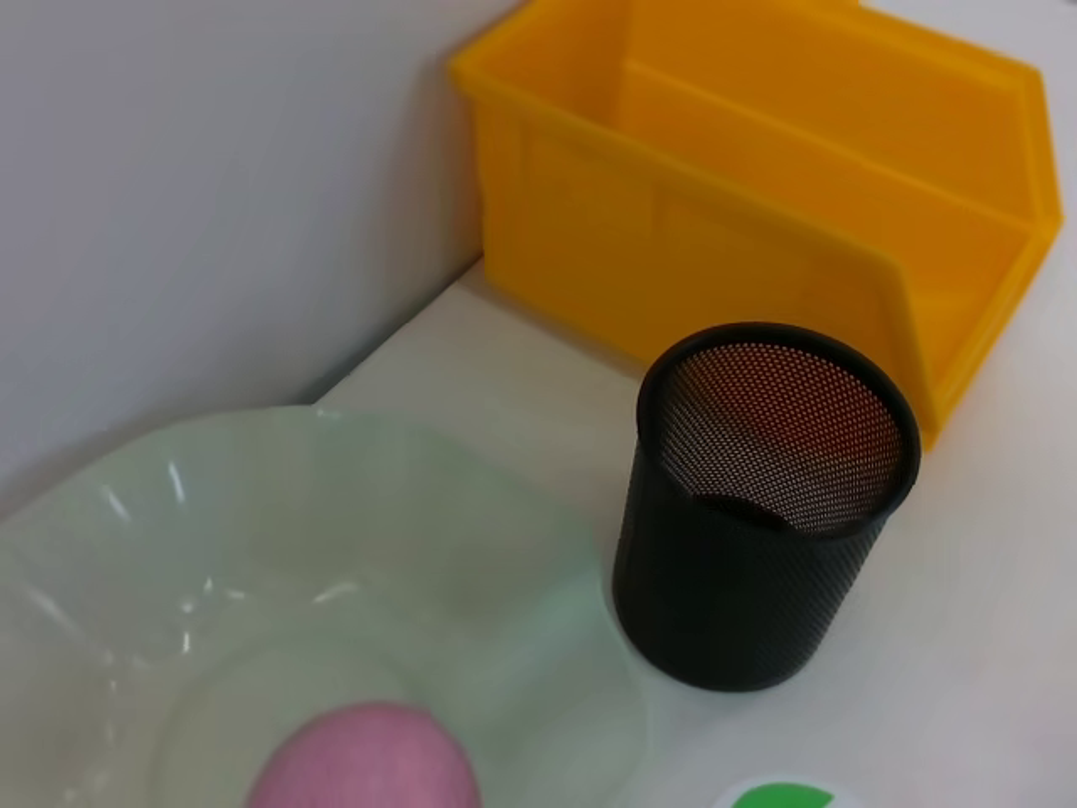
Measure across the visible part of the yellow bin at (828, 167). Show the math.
Physical size: about 23.7 cm
Edges: (475, 103), (1039, 263)
Apparent size = sqrt((1039 - 475)^2 + (263 - 103)^2) = 586 px
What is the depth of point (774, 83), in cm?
45.8
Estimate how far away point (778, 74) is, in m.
0.45
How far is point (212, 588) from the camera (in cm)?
37.5
